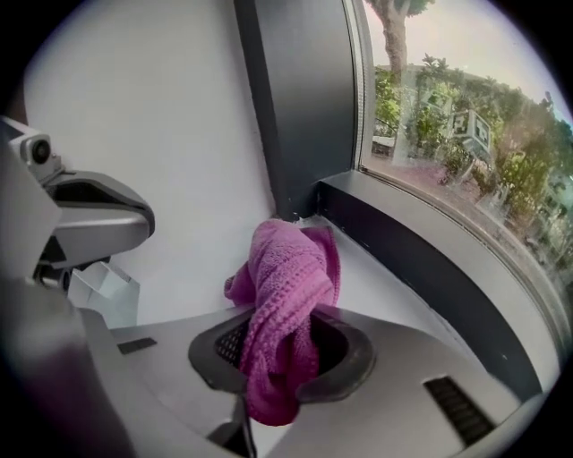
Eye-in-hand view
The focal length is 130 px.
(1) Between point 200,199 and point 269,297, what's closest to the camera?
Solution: Point 269,297.
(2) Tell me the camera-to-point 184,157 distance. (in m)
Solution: 0.108 m.
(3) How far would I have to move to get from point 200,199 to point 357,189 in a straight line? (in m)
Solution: 0.179 m.
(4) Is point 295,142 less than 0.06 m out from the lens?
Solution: No.
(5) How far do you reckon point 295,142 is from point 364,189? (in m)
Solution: 0.089 m.
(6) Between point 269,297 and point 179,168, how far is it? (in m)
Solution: 0.150 m.
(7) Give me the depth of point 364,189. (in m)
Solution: 0.133 m.
